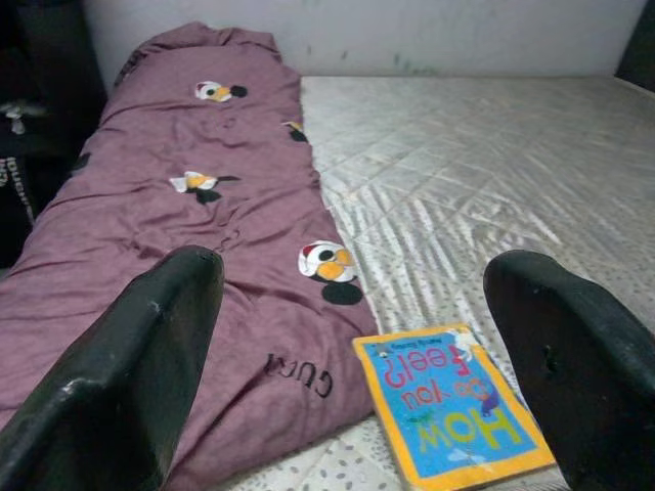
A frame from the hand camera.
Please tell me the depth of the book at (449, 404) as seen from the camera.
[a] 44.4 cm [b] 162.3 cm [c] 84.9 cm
a
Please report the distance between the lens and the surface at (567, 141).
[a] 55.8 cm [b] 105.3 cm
b
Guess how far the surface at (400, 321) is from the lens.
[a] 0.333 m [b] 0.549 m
b
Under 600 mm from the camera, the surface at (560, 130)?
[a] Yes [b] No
b
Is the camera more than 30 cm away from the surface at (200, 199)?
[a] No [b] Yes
b
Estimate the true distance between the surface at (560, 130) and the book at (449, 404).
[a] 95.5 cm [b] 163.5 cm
a
